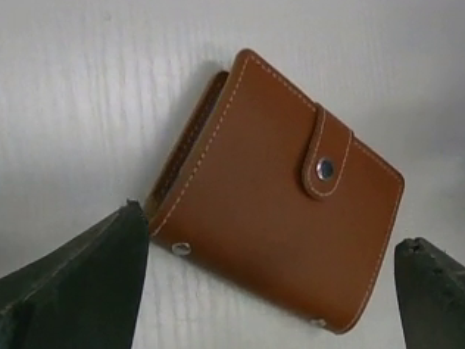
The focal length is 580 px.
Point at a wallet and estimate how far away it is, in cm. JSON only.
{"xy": [271, 198], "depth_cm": 21.9}
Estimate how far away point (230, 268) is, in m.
0.21
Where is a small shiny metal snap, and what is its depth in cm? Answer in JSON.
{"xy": [324, 168], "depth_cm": 23.2}
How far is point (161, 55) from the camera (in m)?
0.21
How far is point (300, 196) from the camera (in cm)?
22.8
